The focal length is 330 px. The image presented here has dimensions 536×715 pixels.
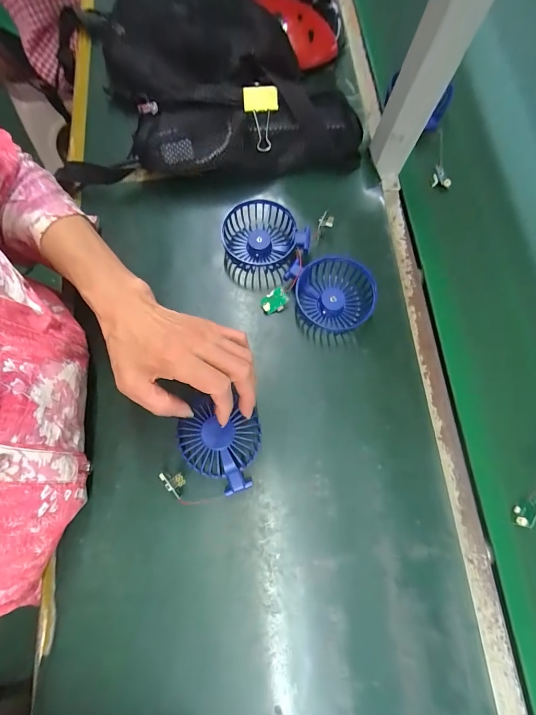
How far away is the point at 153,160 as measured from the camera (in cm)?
39.8

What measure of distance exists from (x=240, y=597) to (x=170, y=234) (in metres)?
0.418

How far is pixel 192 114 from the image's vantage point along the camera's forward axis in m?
0.373

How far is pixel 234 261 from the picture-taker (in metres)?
0.397

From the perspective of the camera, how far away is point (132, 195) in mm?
419

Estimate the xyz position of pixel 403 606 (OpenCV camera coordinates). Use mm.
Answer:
(127, 234, 302)

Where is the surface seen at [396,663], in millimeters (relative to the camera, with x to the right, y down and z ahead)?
(117, 280, 292)

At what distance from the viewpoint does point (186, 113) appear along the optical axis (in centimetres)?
37.6

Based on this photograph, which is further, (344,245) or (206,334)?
(344,245)

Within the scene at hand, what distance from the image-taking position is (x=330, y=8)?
1.624ft

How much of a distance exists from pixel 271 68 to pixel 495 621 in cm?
63.8

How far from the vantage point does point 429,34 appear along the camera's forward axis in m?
0.299

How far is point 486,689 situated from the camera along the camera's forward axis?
0.960ft

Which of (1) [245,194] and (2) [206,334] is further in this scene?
(1) [245,194]

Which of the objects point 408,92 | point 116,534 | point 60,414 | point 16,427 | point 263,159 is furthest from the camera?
point 263,159

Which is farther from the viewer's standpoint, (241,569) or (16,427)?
(241,569)

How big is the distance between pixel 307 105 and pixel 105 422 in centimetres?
42.3

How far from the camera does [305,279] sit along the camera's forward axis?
0.385 metres

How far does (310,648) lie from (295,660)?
17mm

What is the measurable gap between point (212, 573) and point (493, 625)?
27.4cm

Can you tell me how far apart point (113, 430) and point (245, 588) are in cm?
20.5

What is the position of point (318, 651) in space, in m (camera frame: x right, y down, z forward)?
(0.046, 0.276, 0.297)

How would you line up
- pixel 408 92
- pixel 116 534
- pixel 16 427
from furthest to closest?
pixel 408 92 > pixel 116 534 > pixel 16 427
